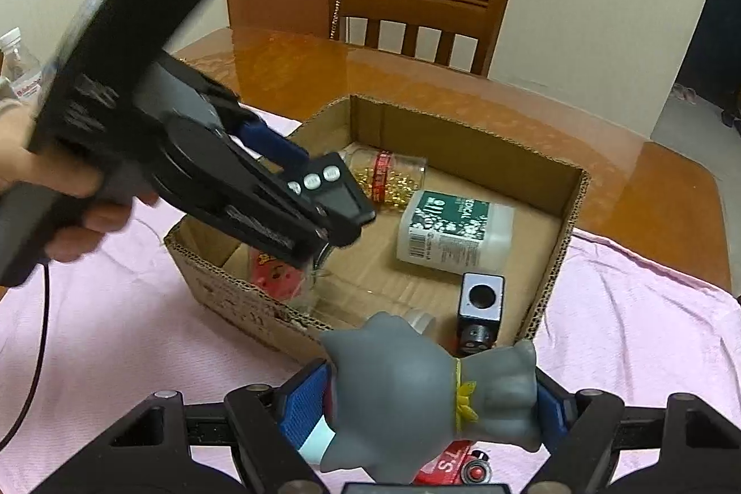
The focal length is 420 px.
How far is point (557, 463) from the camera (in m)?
0.066
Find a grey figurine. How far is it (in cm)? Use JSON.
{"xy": [404, 398], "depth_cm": 11.4}
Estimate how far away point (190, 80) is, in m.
0.187
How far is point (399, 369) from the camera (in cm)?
11.7
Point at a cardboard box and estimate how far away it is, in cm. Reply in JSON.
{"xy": [476, 163], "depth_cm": 40.8}
